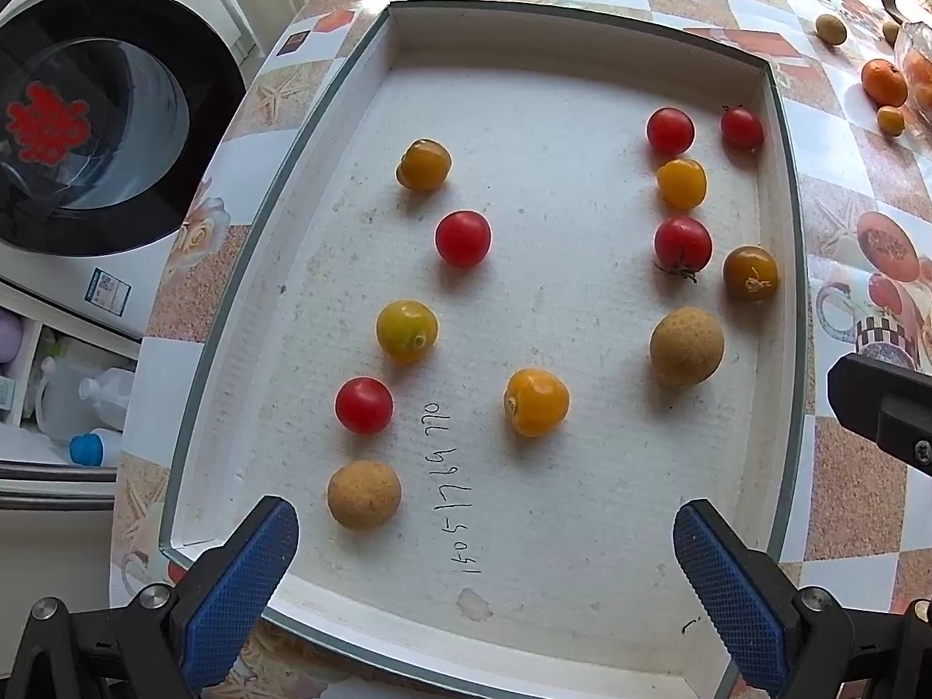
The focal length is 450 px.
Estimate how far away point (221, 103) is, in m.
0.434
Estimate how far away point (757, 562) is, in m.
0.074
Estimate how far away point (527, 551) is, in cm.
15.0
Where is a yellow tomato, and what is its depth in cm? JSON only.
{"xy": [534, 400], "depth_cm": 14.4}
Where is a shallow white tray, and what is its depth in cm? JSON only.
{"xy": [571, 608], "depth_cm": 14.4}
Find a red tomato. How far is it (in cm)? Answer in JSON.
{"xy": [362, 400], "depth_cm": 15.1}
